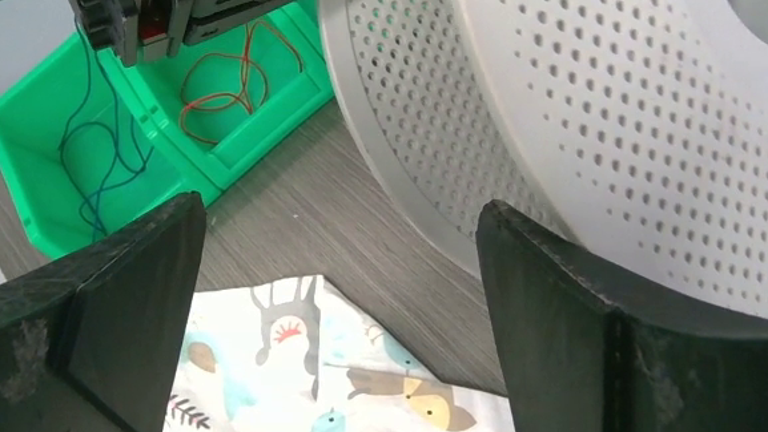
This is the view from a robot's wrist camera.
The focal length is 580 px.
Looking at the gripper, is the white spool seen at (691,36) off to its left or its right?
It's right for the white spool seen at (691,36).
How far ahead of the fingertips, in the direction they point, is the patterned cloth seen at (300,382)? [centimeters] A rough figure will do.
4 cm forward.
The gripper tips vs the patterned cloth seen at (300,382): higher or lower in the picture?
In the picture, the gripper tips appear higher than the patterned cloth seen at (300,382).
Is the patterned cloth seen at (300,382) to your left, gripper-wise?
Yes
